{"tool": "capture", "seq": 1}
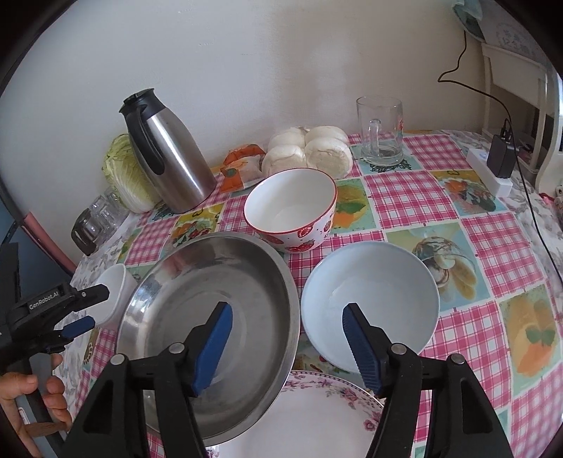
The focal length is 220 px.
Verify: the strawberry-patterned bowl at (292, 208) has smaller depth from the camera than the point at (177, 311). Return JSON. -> {"estimate": false}
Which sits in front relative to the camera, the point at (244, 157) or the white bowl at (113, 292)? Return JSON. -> {"estimate": "white bowl at (113, 292)"}
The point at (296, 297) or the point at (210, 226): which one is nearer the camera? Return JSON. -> {"estimate": "point at (296, 297)"}
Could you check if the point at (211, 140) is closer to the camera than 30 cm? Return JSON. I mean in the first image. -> {"estimate": false}
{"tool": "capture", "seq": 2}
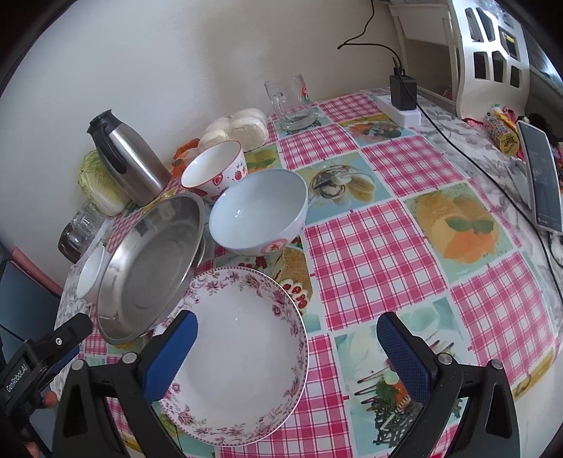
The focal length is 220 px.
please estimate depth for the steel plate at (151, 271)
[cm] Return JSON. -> {"estimate_cm": 26.6}
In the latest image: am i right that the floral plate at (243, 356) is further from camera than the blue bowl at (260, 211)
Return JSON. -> {"estimate": false}
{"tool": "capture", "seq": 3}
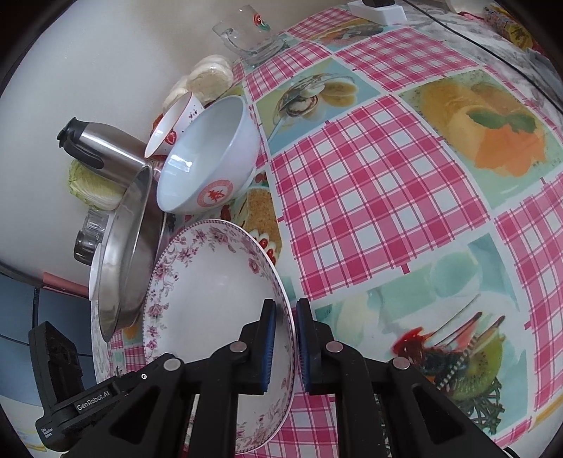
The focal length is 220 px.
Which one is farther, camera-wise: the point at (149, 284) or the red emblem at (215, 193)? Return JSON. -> {"estimate": "point at (149, 284)"}
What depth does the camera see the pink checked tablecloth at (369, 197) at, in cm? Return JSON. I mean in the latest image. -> {"estimate_cm": 12.1}
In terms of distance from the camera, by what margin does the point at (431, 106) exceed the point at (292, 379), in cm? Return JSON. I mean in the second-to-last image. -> {"estimate_cm": 18.3}
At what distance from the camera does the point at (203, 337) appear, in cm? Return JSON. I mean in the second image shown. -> {"estimate_cm": 20.9}
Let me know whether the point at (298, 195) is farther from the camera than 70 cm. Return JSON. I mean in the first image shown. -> {"estimate": false}
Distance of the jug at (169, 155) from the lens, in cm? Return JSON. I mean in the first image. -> {"estimate_cm": 33.3}
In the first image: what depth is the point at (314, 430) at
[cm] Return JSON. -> {"estimate_cm": 13.8}
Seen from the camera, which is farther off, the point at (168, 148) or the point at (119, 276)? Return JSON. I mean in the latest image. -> {"estimate": "point at (119, 276)"}
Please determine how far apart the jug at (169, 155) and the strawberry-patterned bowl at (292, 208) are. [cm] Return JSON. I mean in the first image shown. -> {"estimate_cm": 25.4}
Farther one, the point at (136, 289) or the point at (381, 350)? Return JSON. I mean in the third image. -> {"estimate": "point at (136, 289)"}
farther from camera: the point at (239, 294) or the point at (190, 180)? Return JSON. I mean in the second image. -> {"estimate": "point at (190, 180)"}
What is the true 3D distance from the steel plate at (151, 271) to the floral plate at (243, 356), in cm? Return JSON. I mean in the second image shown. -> {"estimate_cm": 18.5}
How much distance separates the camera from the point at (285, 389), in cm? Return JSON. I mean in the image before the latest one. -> {"estimate_cm": 15.3}
